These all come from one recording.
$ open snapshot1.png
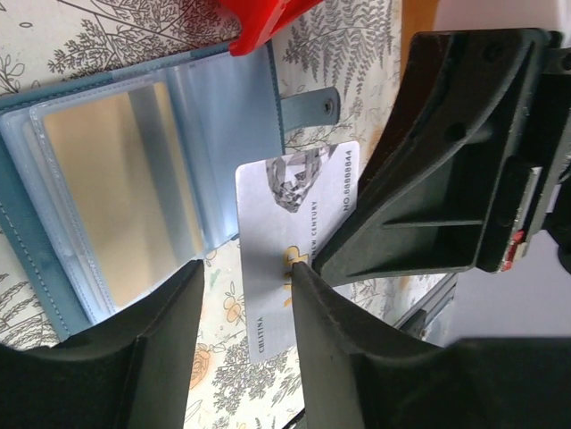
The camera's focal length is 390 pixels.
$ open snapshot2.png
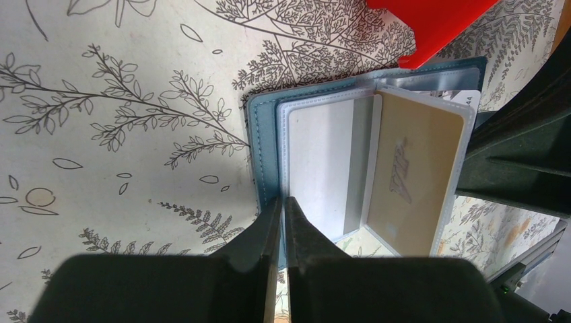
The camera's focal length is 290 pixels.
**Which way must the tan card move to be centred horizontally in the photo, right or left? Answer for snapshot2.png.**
left

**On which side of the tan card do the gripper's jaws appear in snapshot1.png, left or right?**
right

